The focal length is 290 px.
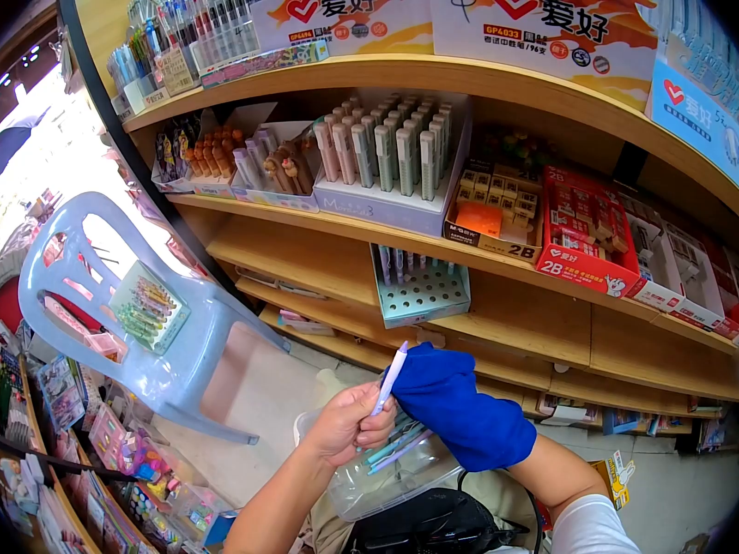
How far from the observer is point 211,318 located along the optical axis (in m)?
0.620

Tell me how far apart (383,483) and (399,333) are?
362 millimetres

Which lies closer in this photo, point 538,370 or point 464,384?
point 464,384

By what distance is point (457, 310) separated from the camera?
17.92 inches

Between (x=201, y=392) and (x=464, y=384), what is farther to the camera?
(x=201, y=392)

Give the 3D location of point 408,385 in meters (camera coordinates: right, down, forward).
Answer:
(0.038, 0.106, 0.262)

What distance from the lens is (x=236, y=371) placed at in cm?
101.1

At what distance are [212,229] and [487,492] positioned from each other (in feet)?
2.764

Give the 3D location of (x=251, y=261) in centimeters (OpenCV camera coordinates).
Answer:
(-27.5, -3.7, 62.6)

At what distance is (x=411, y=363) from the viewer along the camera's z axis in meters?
0.270

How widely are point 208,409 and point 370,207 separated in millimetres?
1138

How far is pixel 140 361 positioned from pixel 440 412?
799 millimetres

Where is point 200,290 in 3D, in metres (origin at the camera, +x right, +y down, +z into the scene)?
(-0.454, 0.037, 0.670)

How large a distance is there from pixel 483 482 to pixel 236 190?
0.600 m

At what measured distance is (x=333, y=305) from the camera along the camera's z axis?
0.735m

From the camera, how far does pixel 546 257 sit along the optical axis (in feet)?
0.825

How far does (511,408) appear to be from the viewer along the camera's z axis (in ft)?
0.843

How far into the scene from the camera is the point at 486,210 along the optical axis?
30.0cm

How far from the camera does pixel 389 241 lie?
332 millimetres

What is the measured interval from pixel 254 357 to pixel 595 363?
108.9 cm
